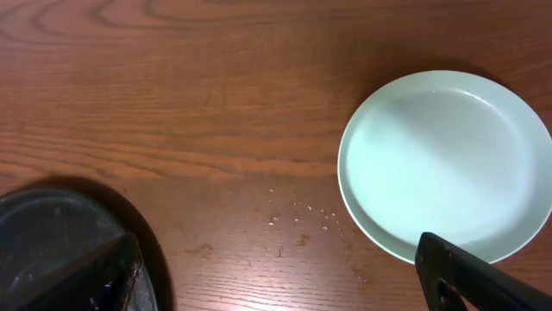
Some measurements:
Operator: For this photo, is pixel <463, 289> or pixel <296, 247> closer to the camera?
Robot: Pixel <463, 289>.
Operator: the depth at pixel <459, 172> in inches? Roughly is fine.
Robot: 11in.
Operator: Which one is closer up, pixel <345, 13> or pixel <87, 117>?
Robot: Pixel <345, 13>.
Operator: I want to know how far pixel <296, 247> is from pixel <40, 214>. (in inches) Roughly is fine.
Robot: 14in.
Operator: Looking at this photo, what's the depth of pixel <202, 294> in inches? Roughly is fine.
Robot: 13in.
